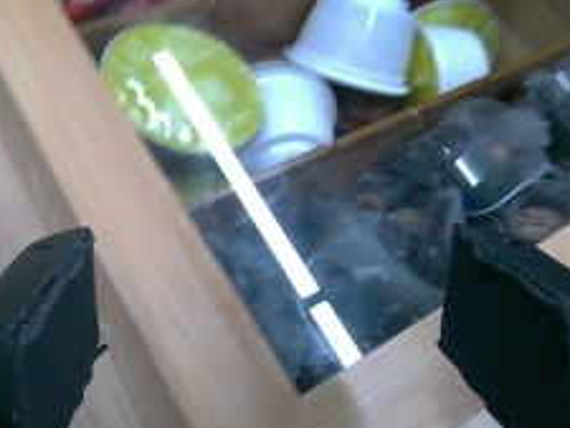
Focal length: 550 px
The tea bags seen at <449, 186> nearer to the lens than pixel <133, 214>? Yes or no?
No
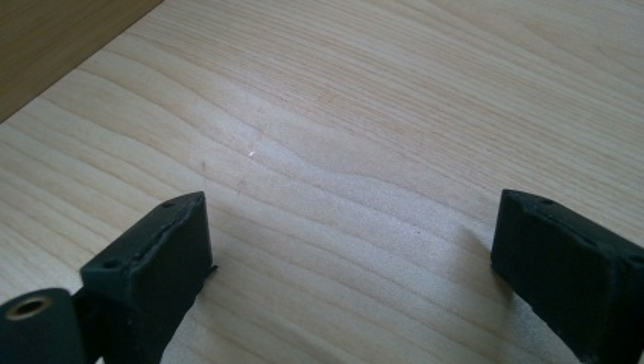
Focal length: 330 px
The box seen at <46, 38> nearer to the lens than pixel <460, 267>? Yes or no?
No
